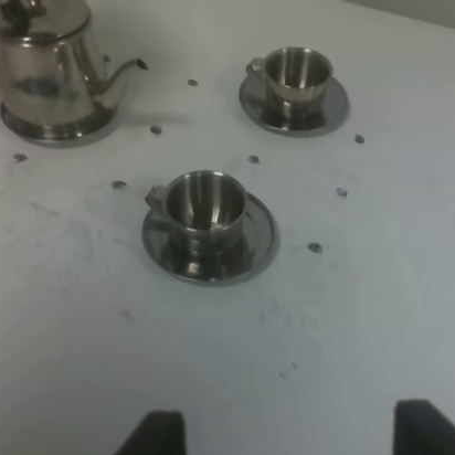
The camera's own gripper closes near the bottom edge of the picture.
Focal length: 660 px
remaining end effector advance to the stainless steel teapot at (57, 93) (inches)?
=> 16.6
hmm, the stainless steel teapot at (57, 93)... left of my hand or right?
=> left
